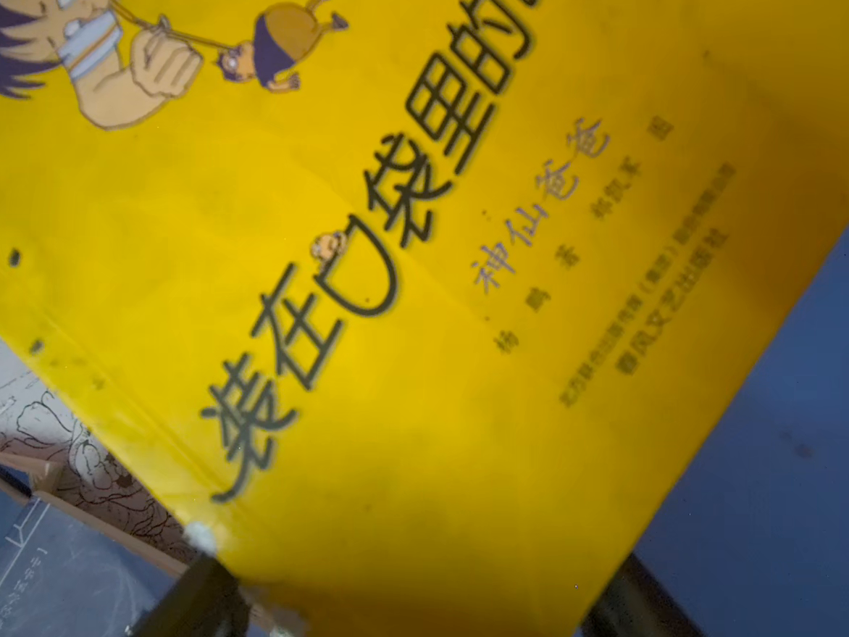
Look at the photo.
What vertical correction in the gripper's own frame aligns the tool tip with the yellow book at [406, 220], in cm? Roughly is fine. 6 centimeters up
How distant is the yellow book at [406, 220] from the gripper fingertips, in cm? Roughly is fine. 6 centimeters
